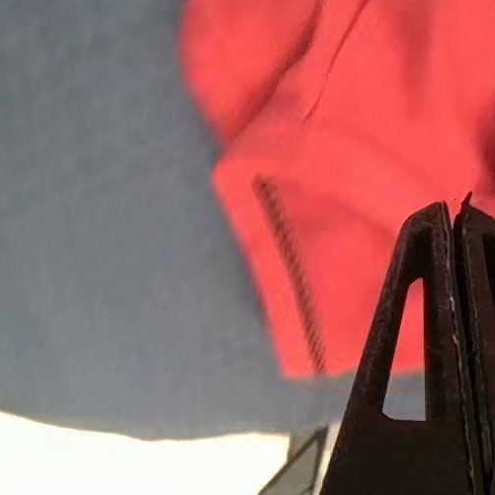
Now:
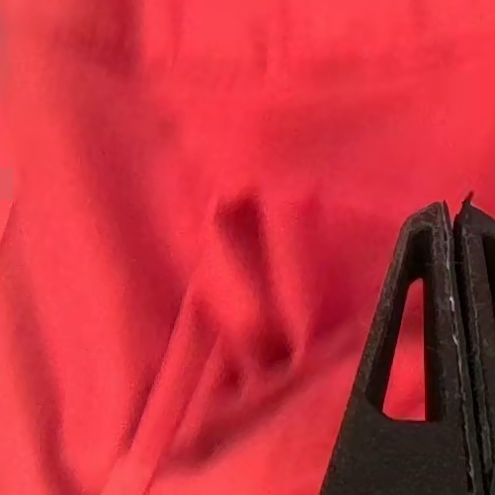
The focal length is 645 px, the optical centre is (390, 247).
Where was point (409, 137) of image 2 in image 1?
out of view
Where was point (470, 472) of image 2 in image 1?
on the gripper
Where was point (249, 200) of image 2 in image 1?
out of view
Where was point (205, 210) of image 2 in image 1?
out of view
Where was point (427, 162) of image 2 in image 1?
out of view
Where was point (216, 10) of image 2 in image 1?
out of view
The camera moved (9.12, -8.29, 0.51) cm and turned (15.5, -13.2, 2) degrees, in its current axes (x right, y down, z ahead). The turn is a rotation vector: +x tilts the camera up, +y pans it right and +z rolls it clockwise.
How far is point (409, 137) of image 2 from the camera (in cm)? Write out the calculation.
Match in image 1: out of view, so can't triangulate
Estimated depth ≈ 16.3 cm
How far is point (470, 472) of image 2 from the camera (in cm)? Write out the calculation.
Match in image 1: it moves with the camera, so can't triangulate
Estimated depth ≈ 7.8 cm
